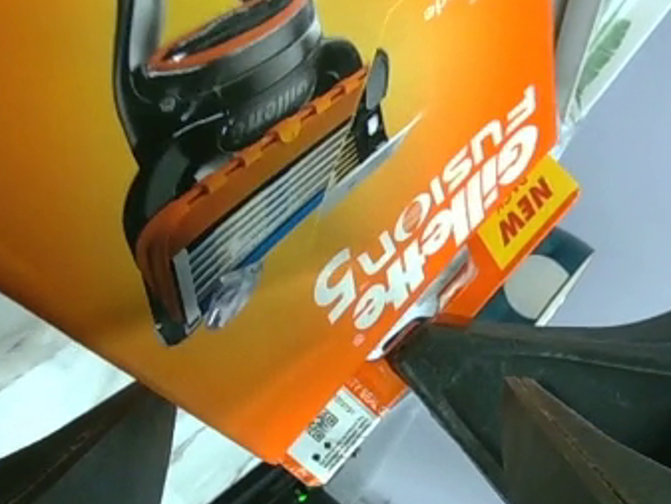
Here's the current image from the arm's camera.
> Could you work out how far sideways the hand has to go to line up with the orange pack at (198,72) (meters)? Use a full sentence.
The lateral shift required before the jaws line up with the orange pack at (198,72) is 0.013 m to the left.
